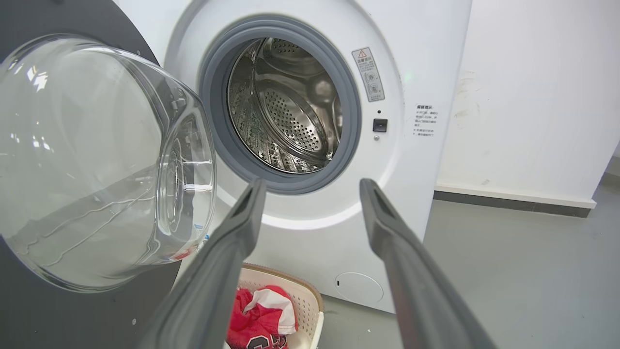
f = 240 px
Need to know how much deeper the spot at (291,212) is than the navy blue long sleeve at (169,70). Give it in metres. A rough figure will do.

Not in frame

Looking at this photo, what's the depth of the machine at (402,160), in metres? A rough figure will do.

0.39

